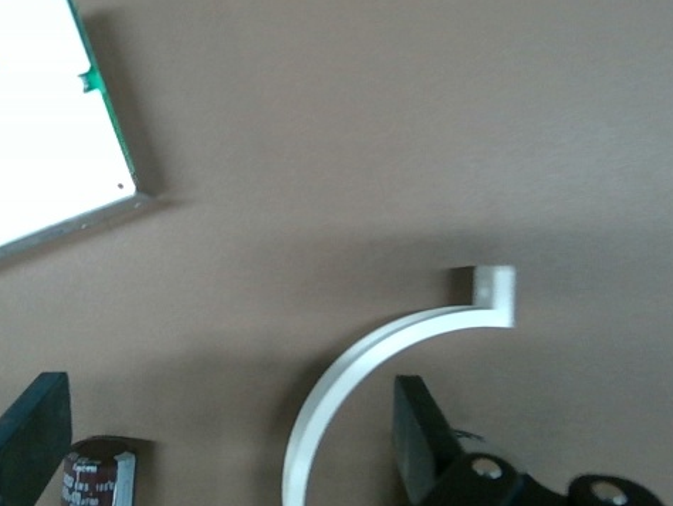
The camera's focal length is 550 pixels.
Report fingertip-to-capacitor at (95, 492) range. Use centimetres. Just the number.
9.3
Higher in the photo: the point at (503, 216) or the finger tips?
the point at (503, 216)
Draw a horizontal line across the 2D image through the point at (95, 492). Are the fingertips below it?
no
